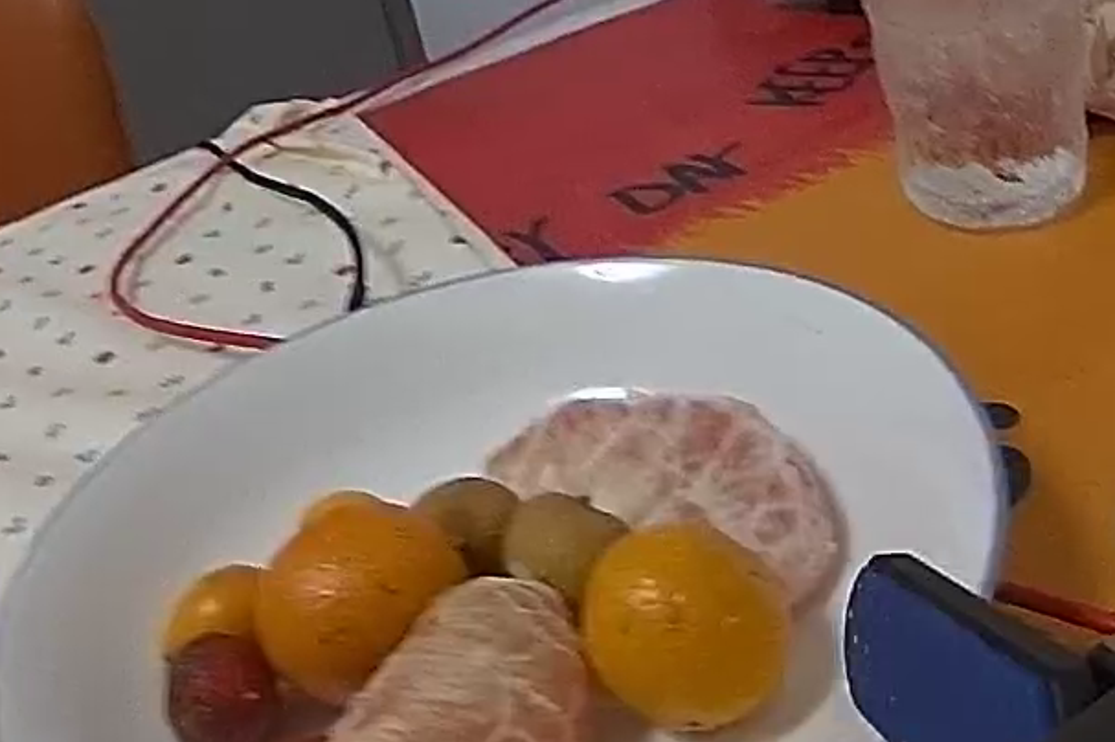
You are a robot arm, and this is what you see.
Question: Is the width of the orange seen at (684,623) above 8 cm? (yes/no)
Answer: No.

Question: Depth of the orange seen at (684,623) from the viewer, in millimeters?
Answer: 232

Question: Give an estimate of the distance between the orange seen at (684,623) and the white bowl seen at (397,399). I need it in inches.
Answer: 5.3

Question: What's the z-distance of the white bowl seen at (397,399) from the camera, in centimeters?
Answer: 35.3

